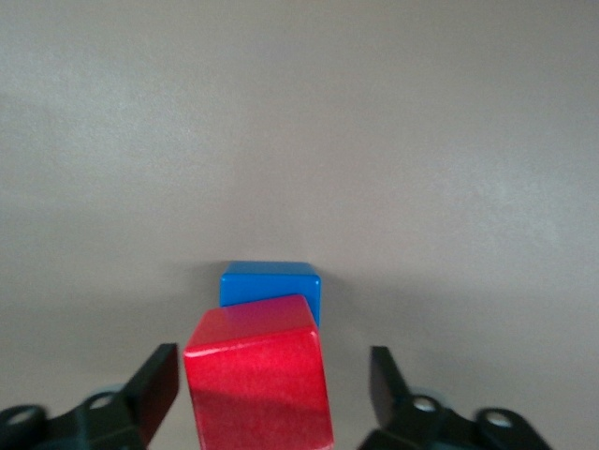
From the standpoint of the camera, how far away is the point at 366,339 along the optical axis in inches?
9.10

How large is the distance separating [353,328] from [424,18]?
0.200 meters

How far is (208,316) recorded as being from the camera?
0.164m

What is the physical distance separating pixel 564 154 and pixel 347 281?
0.169 meters

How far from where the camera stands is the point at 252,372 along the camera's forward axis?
0.129 metres

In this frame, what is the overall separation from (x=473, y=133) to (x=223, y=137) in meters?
0.158

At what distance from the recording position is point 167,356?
13.9 centimetres

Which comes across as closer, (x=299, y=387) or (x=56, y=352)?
(x=299, y=387)

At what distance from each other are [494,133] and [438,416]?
19.5 cm

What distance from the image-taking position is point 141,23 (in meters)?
0.208

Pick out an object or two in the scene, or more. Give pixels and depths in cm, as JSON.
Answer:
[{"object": "red block", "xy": [257, 380], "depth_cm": 13.0}, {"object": "blue cube", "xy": [271, 286], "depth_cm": 17.9}]

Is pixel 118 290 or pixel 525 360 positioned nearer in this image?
pixel 118 290

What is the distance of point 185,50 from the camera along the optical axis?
0.211 metres

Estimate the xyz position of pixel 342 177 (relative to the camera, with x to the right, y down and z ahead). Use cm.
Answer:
(2.5, -3.0, 22.5)

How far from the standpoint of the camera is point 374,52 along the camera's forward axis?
8.79 inches

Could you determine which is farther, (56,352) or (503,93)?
(503,93)

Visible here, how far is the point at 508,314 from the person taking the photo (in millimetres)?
241

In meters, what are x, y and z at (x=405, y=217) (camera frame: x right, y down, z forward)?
(0.066, -0.005, 0.230)
